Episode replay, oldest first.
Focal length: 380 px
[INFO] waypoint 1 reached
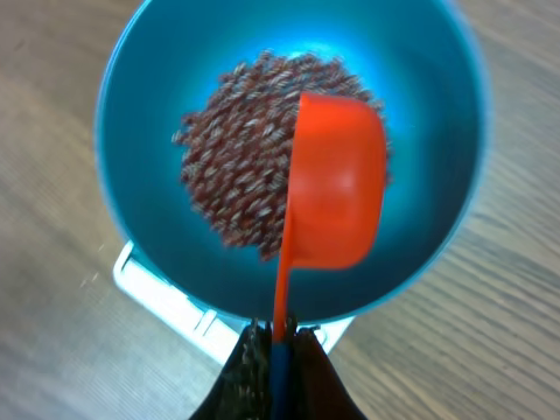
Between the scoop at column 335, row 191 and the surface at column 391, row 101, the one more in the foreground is the scoop at column 335, row 191.
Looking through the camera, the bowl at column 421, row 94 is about 0.185 m away.
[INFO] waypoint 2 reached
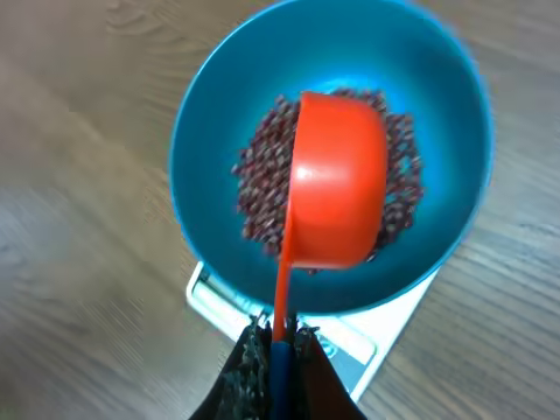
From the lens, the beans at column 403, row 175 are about 0.227 m away.
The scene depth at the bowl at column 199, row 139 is 0.233 m.
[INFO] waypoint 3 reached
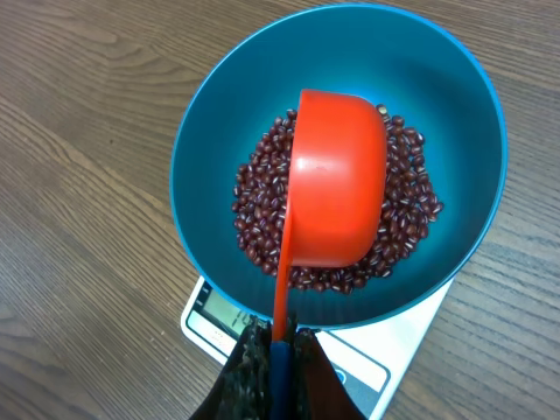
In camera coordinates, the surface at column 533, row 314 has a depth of 0.225 m.
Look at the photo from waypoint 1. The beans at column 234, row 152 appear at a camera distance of 0.214 m.
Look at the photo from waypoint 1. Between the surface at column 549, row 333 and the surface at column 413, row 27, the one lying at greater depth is the surface at column 549, row 333.
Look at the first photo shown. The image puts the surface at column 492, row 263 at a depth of 0.238 m.
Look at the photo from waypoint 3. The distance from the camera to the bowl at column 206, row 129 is 0.227 m.
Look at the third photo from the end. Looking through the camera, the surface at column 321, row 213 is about 0.118 m away.
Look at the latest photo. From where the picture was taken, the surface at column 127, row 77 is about 0.385 m away.
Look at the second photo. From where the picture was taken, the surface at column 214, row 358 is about 0.308 m away.
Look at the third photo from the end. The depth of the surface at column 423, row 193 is 0.184 m.
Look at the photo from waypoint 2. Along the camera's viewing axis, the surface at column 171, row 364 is 0.322 m out.
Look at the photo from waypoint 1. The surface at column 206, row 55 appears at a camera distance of 0.207 m.
